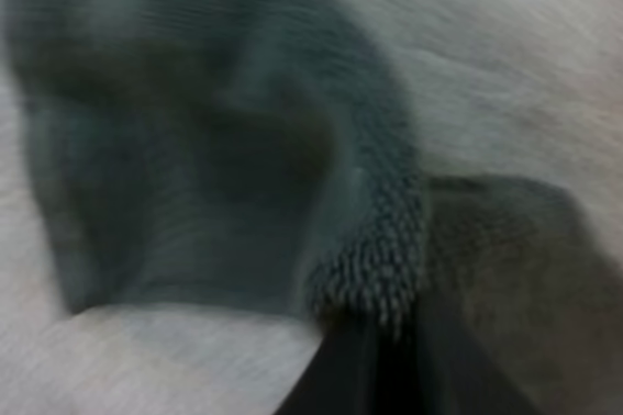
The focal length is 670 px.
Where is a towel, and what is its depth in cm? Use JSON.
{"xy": [220, 141], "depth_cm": 26.2}
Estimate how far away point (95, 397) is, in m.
0.299
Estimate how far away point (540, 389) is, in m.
0.245
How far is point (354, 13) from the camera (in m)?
0.256
